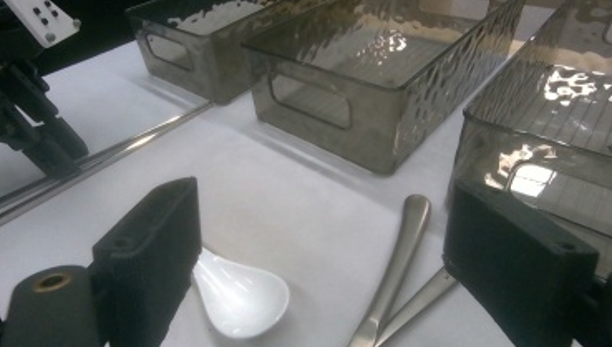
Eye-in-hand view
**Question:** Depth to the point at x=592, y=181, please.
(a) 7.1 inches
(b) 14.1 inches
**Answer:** (a) 7.1 inches

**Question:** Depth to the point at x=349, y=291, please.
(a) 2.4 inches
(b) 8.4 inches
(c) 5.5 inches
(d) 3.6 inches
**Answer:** (b) 8.4 inches

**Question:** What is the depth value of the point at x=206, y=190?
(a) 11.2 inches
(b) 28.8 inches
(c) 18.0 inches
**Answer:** (a) 11.2 inches

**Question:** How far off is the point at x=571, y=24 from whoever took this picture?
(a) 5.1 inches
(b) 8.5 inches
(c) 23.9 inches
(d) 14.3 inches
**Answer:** (d) 14.3 inches

